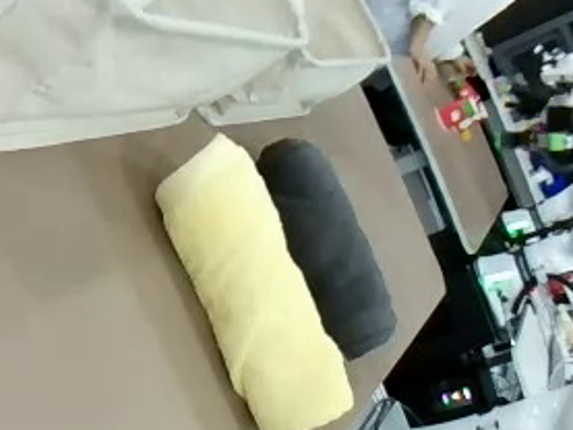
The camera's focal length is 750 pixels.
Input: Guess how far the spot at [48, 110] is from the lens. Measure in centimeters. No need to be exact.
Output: It's roughly 42 cm from the lens.
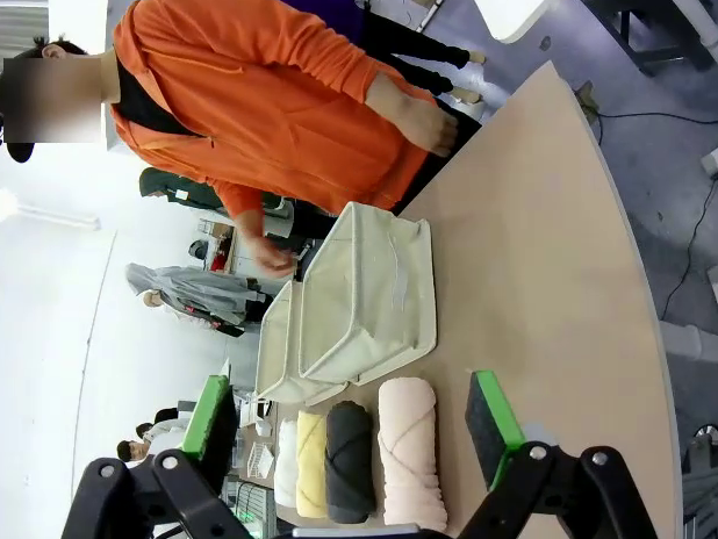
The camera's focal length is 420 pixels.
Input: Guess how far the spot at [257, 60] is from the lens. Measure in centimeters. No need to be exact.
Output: It's roughly 57 cm from the lens.
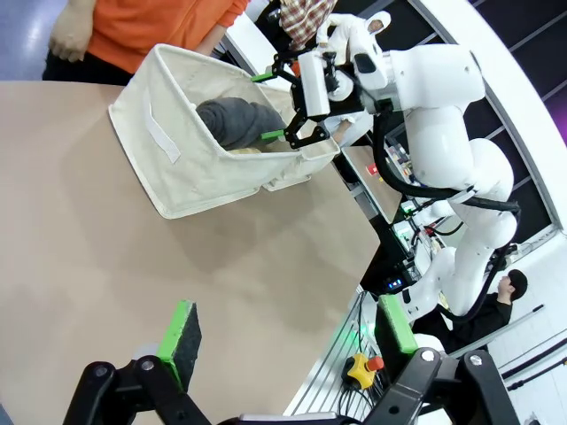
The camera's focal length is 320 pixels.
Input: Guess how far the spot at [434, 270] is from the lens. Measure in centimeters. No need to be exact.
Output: It's roughly 96 cm from the lens.
